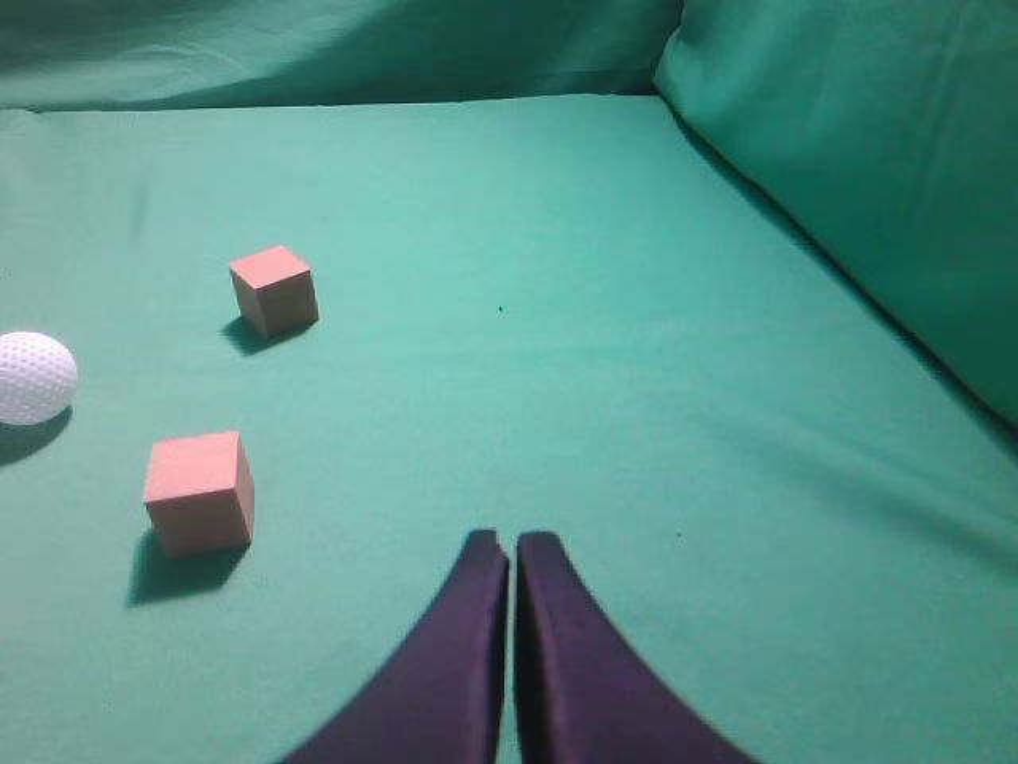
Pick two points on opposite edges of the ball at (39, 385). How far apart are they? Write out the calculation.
Real size ≈ 3.9 cm
Endpoints: (39, 333), (39, 424)
Apparent size = 424 − 333 = 91 px
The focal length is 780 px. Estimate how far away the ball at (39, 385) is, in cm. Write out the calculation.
Distance = focal length × real size ÷ apparent size = 780 × 3.9 ÷ 91 = 33.4 cm
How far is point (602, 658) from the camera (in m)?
0.081
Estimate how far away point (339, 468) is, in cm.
32.4
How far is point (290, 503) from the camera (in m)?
0.309
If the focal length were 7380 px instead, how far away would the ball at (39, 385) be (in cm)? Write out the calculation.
Distance = focal length × real size ÷ apparent size = 7380 × 3.9 ÷ 91 = 316.3 cm
